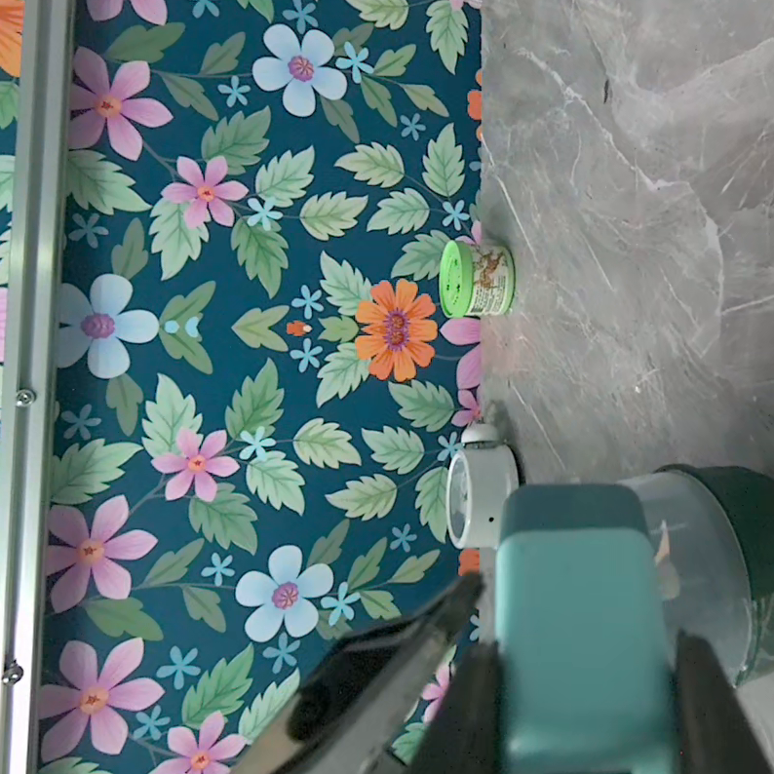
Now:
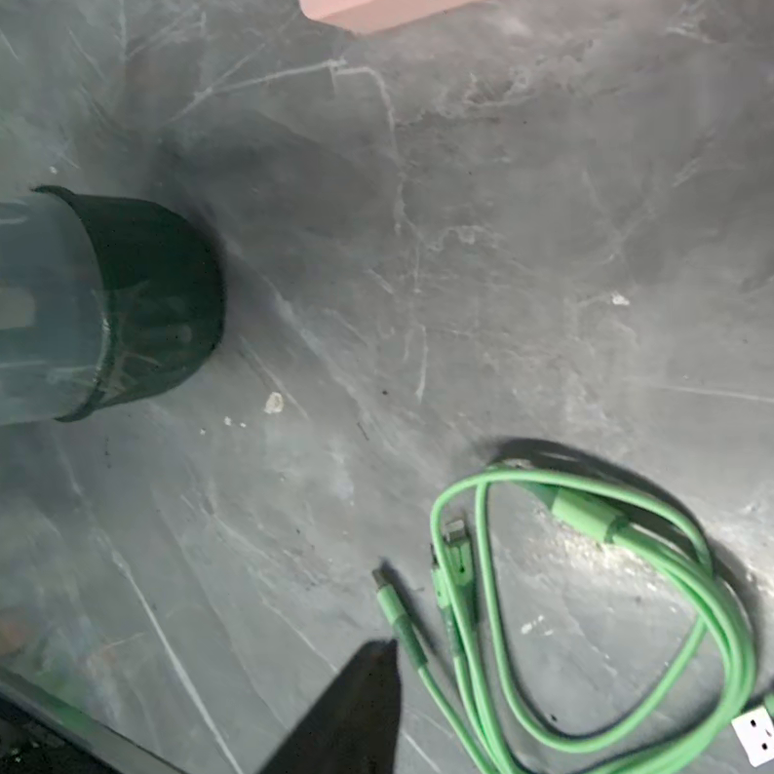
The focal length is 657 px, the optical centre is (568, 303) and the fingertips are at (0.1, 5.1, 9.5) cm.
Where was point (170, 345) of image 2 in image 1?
out of view
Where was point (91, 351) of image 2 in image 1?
[737, 659]
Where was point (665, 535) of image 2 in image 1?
out of view
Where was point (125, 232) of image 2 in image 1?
[766, 536]
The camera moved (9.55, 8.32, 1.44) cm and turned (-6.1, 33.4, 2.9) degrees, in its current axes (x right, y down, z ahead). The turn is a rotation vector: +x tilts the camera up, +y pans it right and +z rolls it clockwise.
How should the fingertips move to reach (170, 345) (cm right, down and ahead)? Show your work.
In image 1: out of view, so can't triangulate
Depth ≈ 27.6 cm
Right of the camera ≈ -16.9 cm
Down from the camera ≈ 1.7 cm
Offset = (right, down, depth) - fingertips = (-16.9, 1.7, 27.6) - (0.1, 5.1, 9.5) = (-17.0, -3.4, 18.1) cm
Between the fingers? no
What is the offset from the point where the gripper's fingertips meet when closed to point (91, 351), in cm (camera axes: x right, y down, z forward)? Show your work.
In image 1: (737, 659)
Lens distortion: small
Without the rotation = (737, 659) rotated by (6.1, -33.4, -2.9) degrees = (359, 578)
Parallax in x = 359 - 91 = 268 px
Pixels from centre = 359 - 568 = -209 px
Depth = (focal length * move right - pixels from centre * move ahead) / parallax = (657 * 9.55 - (-209) * 1.44) / 268 = (6274.35 - (-300.96)) / 268 = 6575.31 / 268 = 24.5 cm
Right of the camera ≈ -18.0 cm
Down from the camera ≈ 1.7 cm
Offset = (right, down, depth) - fingertips = (-18.0, 1.7, 24.5) - (0.1, 5.1, 9.5) = (-18.1, -3.4, 15.0) cm
Between the fingers? no
